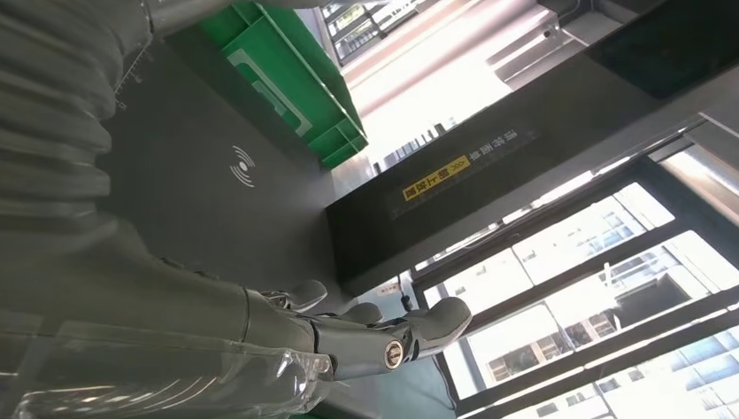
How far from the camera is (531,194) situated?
443 millimetres

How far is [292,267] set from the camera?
0.403m

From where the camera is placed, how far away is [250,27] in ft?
1.871

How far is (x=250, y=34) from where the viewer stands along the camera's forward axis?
1.893 ft
